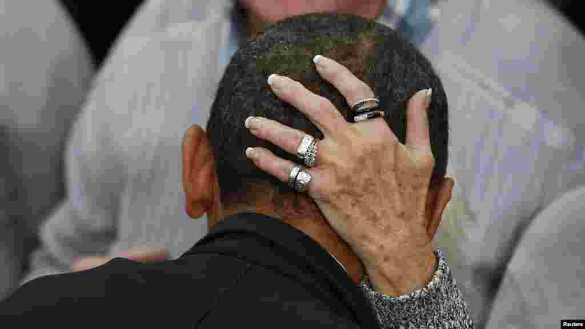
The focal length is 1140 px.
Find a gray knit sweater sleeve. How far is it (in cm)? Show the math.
Location: (423, 303)
Opposite edges: (373, 307), (464, 301)
Size in pixels = √((464 − 373)² + (307 − 301)²) = 91 px
True size ≈ 6.3 cm
Distance = focal length × true size ÷ size in pixels = 1140 × 6.3 ÷ 91 = 78.9 cm
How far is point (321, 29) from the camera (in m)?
0.79
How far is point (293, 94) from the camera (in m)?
0.76
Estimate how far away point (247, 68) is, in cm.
79.0
